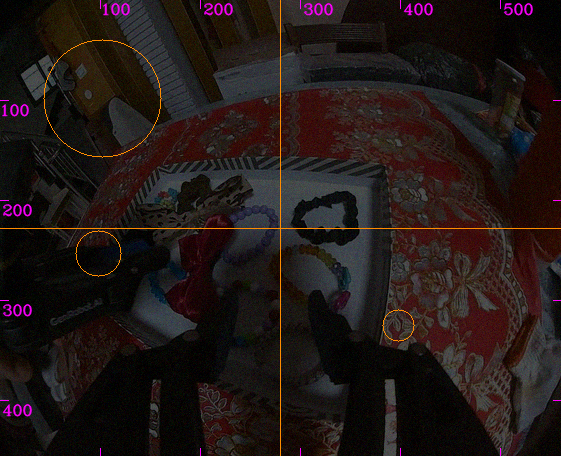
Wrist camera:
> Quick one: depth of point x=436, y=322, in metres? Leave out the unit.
0.136
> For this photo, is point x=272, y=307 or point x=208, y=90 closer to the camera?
point x=272, y=307
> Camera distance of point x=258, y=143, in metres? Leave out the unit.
0.323
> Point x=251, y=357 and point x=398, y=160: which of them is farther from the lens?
point x=398, y=160
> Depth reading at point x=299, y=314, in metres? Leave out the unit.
0.173
